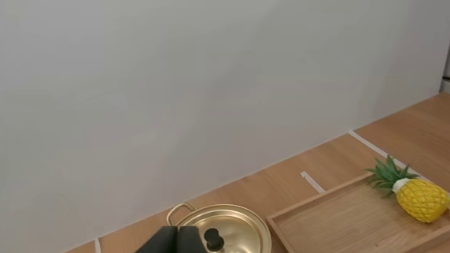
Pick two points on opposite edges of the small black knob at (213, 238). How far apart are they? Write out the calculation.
Physical size ≈ 3.4 cm
Edges: (211, 229), (217, 251)
Size in the image = √((217 − 211)² + (251 − 229)²) = 23 px
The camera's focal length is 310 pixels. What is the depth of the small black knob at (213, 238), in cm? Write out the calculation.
Depth = focal length × physical size / size in the image = 310 × 3.4 / 23 = 45.8 cm
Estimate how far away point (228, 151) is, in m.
0.630
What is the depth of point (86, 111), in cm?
48.9
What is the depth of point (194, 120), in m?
0.564
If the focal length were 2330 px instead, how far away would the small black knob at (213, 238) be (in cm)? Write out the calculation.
Depth = focal length × physical size / size in the image = 2330 × 3.4 / 23 = 344.4 cm
